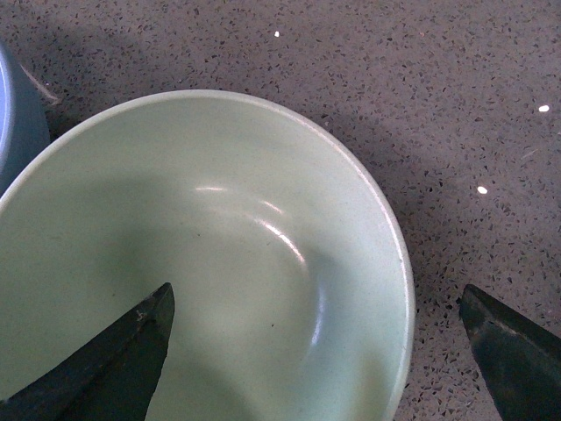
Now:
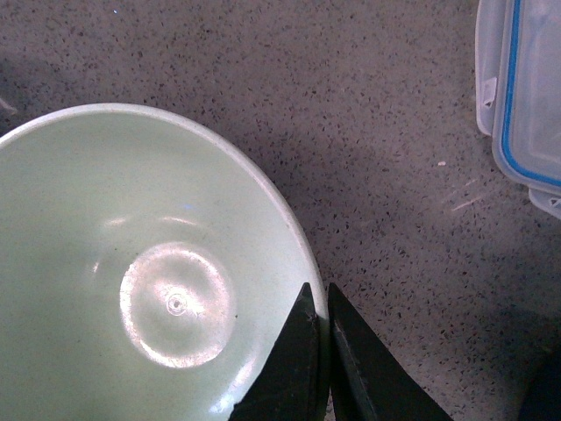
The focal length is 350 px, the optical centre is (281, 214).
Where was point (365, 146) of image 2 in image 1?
[453, 93]
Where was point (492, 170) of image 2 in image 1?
out of view
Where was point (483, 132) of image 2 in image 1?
out of view
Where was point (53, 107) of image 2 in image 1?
[110, 70]
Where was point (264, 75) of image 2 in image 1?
[333, 23]
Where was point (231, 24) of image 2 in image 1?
out of view
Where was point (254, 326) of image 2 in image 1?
[369, 287]
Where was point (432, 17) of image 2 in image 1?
out of view
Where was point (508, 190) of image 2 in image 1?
out of view
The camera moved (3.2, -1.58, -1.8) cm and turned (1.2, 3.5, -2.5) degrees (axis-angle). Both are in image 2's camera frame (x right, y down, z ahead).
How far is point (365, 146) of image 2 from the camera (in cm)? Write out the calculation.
In image 1: (453, 93)
Lens distortion: small
Without the rotation = (453, 93) rotated by (-1.2, -3.5, 2.5) degrees = (431, 111)
Disparity in x = 431 − 365 = 66 px
Pixels from centre = 431 − 281 = 150 px
Depth = (focal length × move right − pixels from centre × move ahead) / disparity = (350 × 3.2 − 150 × (-1.8)) / 66 = (1120 − (-270)) / 66 = 1390 / 66 = 21.1 cm
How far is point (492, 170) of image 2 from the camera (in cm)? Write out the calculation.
In image 1: out of view, so can't triangulate
Estimated depth ≈ 20.7 cm
